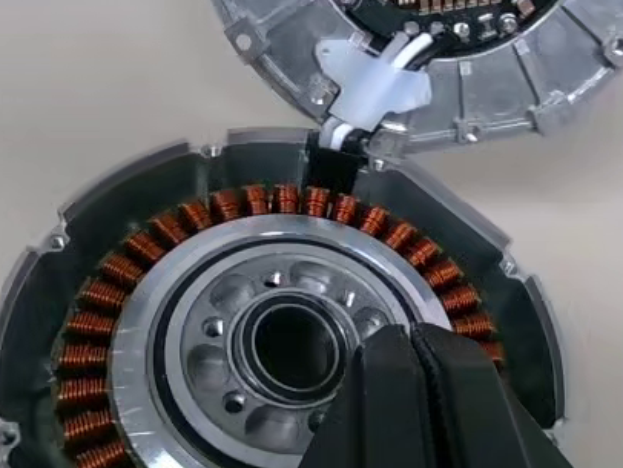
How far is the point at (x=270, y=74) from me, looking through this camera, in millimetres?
Depth: 120 millimetres.

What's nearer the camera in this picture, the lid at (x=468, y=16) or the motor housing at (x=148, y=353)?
The motor housing is closer to the camera.

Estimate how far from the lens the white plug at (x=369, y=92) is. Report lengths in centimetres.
About 12 centimetres.

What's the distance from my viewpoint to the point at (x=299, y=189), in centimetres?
Roughly 13 centimetres from the viewpoint.

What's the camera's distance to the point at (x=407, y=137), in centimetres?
Somewhere near 12 centimetres.

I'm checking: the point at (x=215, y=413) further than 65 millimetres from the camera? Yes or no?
Yes

